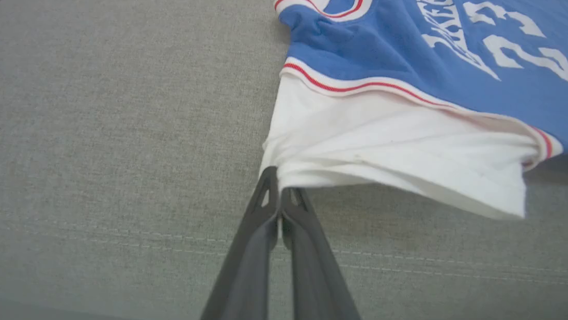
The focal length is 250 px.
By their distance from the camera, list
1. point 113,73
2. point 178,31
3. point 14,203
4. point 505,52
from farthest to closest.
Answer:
point 505,52
point 178,31
point 113,73
point 14,203

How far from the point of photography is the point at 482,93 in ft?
0.67

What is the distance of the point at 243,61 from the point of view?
20.1cm

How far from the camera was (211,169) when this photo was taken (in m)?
0.16

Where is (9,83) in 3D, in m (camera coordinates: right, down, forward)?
(-0.210, -0.059, 0.170)

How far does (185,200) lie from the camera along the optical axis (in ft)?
0.49

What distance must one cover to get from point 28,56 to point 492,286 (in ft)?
1.28

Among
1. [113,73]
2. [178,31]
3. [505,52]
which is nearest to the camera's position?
[113,73]

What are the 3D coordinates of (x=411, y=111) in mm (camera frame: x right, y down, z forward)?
(84, -32, 170)

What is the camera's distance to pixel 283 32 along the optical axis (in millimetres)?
222

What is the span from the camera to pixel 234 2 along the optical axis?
9.51 inches

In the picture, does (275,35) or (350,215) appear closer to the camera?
(350,215)

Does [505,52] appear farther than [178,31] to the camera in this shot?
Yes

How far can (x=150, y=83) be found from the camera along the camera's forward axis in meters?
0.18

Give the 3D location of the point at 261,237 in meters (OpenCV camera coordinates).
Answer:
(-0.007, 0.023, 0.074)

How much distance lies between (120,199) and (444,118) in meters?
0.21

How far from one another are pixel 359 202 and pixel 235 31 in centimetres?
17.7

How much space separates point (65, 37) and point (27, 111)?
0.269ft

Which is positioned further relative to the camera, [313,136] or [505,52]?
[505,52]

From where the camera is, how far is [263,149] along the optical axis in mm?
165

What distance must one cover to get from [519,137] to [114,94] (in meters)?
0.28

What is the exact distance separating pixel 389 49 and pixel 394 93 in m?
0.04

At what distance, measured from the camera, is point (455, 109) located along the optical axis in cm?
17.2
